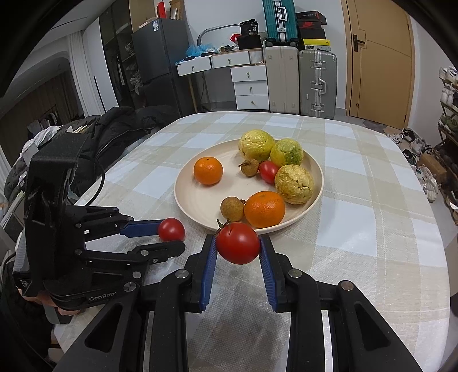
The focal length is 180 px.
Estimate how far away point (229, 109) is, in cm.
208.0
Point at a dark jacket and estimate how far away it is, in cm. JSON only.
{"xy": [114, 128], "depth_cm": 59.9}
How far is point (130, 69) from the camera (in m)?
1.755
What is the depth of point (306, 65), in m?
1.141
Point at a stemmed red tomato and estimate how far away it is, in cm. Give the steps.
Pixel: (238, 243)
Opposite edges: (223, 227), (253, 260)
Apparent size = √((253 - 223)² + (260 - 227)²) = 45 px
Actual size ≈ 2.9 cm
Depth = focal length · actual size / apparent size = 180 · 2.9 / 45 = 11.6 cm
